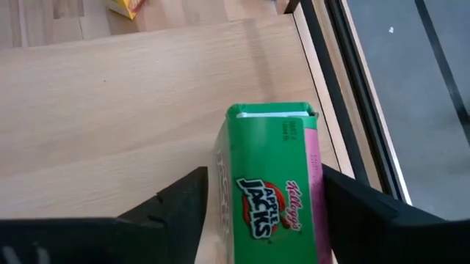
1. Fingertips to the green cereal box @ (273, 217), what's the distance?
about 0.030 m
